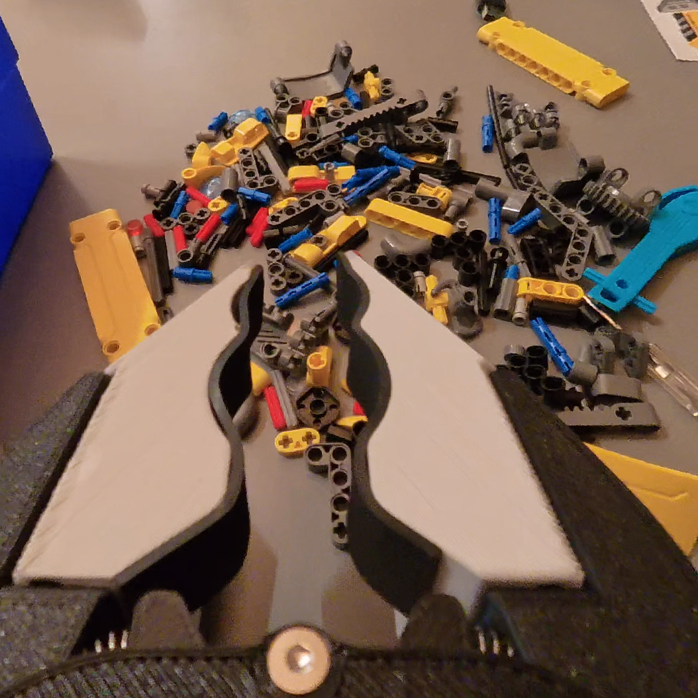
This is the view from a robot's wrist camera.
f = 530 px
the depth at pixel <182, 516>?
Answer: 6.9cm.
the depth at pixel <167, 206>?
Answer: 24.0cm.
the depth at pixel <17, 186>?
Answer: 23.2cm.
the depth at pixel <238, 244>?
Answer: 23.4cm.
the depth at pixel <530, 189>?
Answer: 24.5cm.
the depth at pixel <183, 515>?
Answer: 7.0cm.
